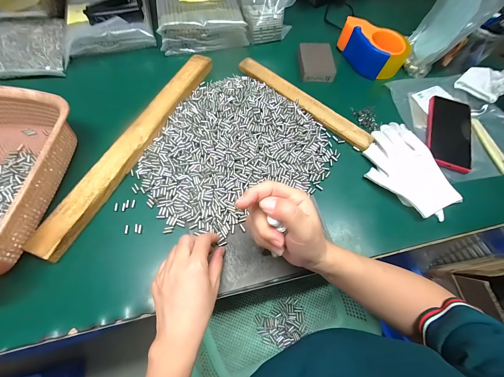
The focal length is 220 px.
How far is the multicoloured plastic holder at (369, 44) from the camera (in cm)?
49.0
